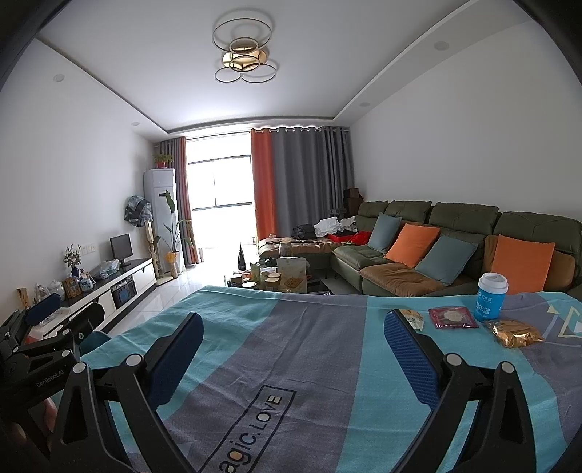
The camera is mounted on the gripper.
Operator: Is the distance from the camera to pixel (426, 114) smaller than the distance from the camera to pixel (212, 296)? True or false?
Robot: false
Operator: Is the distance from the camera to pixel (371, 113) smaller than the distance from the camera to pixel (109, 313)? True or false?
Robot: false
Operator: Is the distance from the camera to pixel (297, 193) smaller than the distance from the camera to pixel (324, 340)? True or false?
Robot: false
Operator: Report the depth value at pixel (252, 224).
Robot: 3.72m
Operator: How far are pixel (212, 296) and pixel (324, 340) from each other?
Robot: 0.27m
Operator: Estimate the true distance between pixel (109, 313) and pixel (371, 113).
Robot: 3.90m
Operator: Pixel (426, 114) from pixel (297, 193), distance?
Robot: 2.34m
